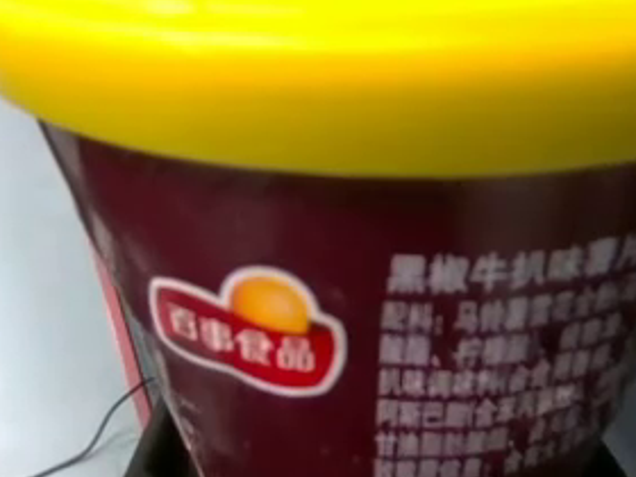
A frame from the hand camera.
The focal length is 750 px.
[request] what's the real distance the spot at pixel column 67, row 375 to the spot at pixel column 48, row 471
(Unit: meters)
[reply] 0.17 m
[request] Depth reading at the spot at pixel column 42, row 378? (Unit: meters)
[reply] 1.25 m
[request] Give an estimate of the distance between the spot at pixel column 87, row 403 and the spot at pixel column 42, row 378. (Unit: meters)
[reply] 0.10 m
